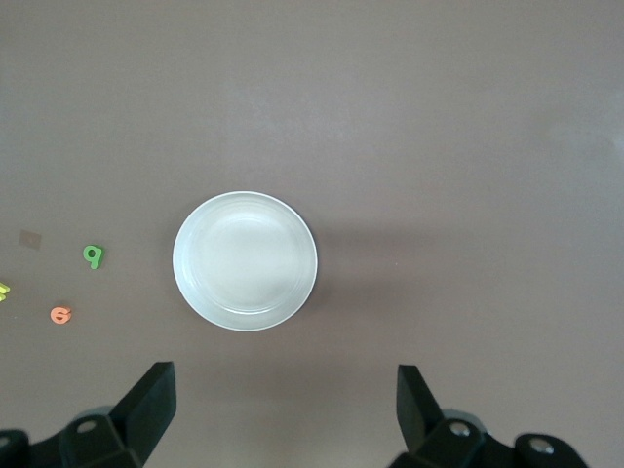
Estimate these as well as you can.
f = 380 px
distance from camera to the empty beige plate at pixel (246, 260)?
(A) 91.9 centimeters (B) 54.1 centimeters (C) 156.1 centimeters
B
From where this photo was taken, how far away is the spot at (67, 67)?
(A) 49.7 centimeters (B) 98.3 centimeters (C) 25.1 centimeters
A
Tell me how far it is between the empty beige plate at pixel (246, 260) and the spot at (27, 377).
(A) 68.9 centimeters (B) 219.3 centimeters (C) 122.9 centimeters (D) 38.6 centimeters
D
